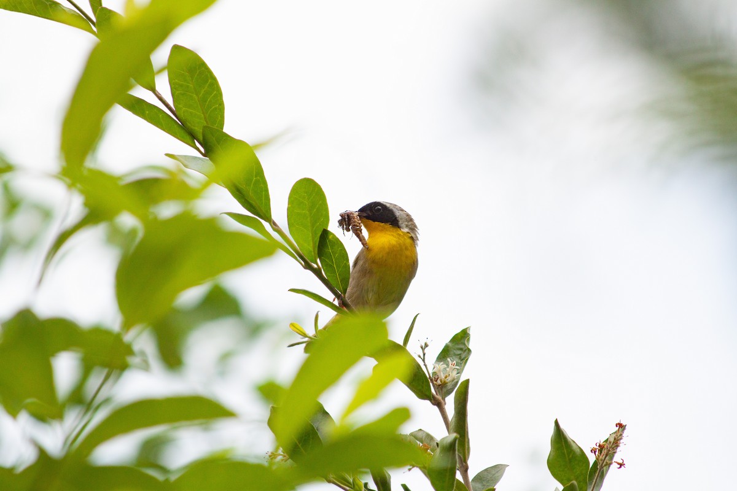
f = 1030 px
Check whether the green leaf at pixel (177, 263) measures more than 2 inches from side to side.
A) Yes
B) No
B
